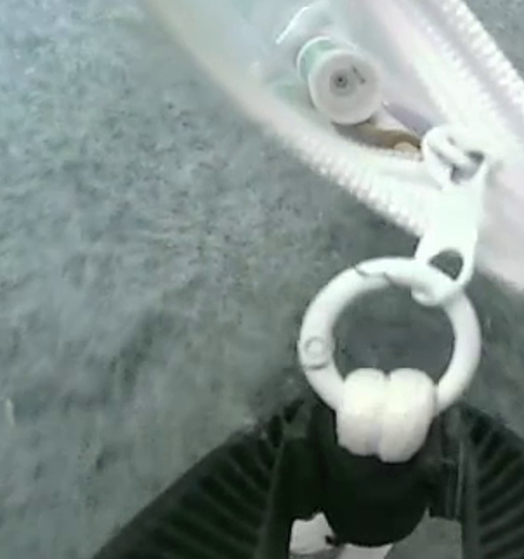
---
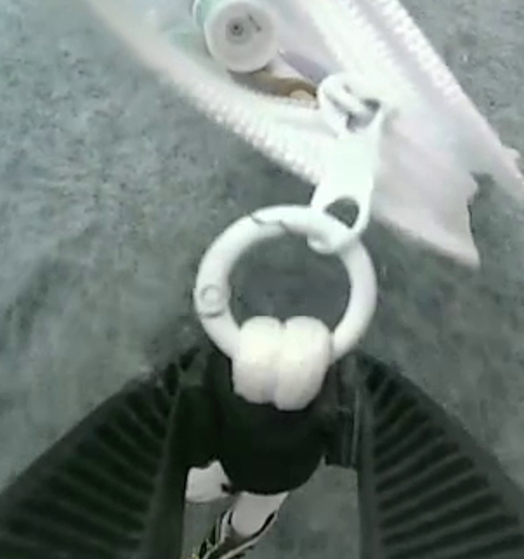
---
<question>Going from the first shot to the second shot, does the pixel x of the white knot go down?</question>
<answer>Yes</answer>
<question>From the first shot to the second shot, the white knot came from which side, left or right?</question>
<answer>Right</answer>
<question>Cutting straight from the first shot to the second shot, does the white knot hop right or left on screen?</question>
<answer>Left</answer>
